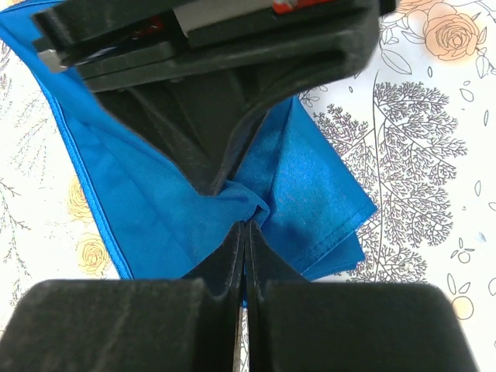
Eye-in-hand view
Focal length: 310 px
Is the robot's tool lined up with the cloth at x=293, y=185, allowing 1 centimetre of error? No
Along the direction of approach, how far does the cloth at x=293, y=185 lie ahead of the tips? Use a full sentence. The cloth at x=293, y=185 lies ahead of the gripper tips, along the gripper axis, by 1.9 centimetres.
